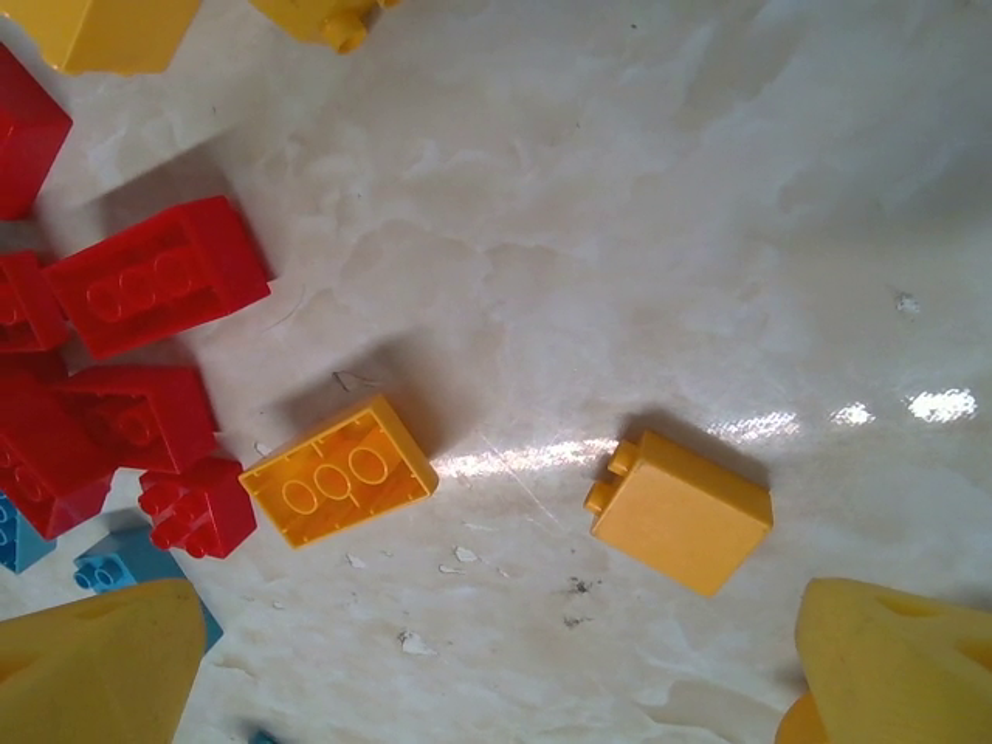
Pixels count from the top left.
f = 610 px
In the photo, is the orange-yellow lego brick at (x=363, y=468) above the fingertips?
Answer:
Yes.
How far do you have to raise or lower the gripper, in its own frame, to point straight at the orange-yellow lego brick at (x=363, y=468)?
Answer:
Down 3.1 cm.
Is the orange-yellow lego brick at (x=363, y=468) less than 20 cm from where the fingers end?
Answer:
Yes.
